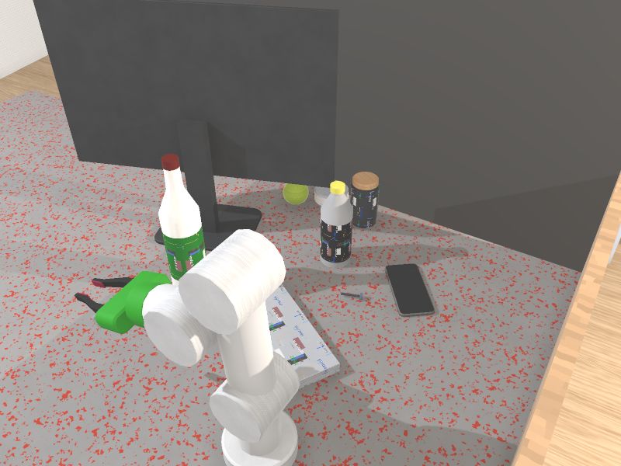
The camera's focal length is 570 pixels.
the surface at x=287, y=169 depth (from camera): 120 cm
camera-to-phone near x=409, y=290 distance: 116 cm
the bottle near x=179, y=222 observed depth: 105 cm
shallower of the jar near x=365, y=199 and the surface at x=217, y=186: The jar near x=365, y=199
